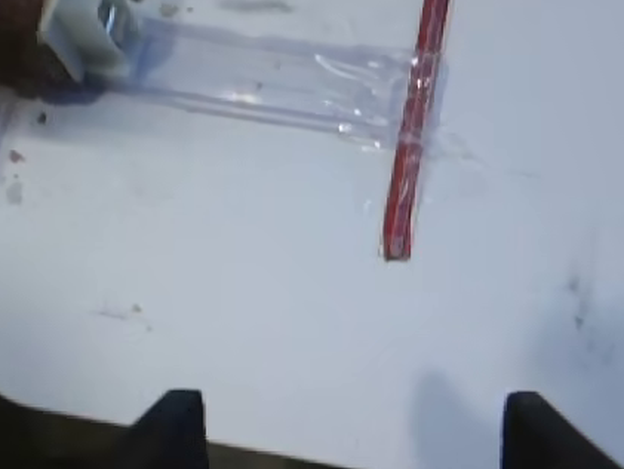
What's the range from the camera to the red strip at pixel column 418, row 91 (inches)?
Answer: 11.5in
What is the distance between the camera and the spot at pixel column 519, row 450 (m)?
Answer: 0.097m
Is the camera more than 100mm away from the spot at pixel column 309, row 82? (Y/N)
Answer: Y
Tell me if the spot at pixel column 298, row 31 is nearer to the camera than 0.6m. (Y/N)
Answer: Y
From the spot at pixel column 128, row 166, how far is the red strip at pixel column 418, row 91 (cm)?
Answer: 12.0cm
